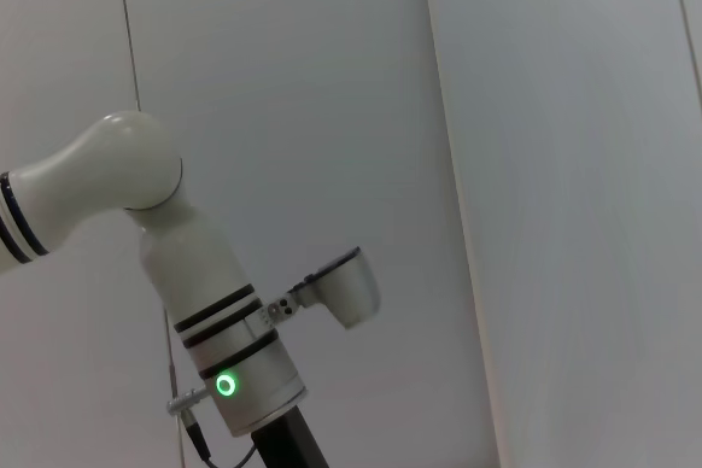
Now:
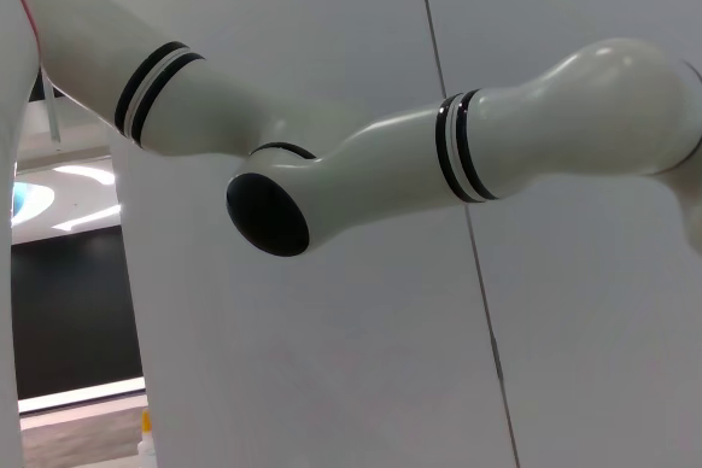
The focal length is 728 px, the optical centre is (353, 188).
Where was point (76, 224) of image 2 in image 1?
out of view
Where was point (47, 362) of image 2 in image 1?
out of view
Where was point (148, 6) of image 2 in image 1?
out of view
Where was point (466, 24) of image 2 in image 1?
[164, 53]
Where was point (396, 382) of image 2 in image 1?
[63, 421]
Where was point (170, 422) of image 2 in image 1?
out of view
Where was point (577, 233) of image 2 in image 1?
[261, 264]
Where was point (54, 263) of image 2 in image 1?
out of view
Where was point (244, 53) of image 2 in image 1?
out of view
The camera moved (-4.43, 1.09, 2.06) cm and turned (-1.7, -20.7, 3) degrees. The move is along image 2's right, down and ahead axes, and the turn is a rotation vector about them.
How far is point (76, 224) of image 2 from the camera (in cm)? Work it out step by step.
Same point in image 1: out of view, so can't triangulate
Depth by eye ≈ 510.6 cm
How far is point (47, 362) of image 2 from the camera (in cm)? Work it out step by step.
Same point in image 1: out of view, so can't triangulate
Depth by eye ≈ 527.7 cm
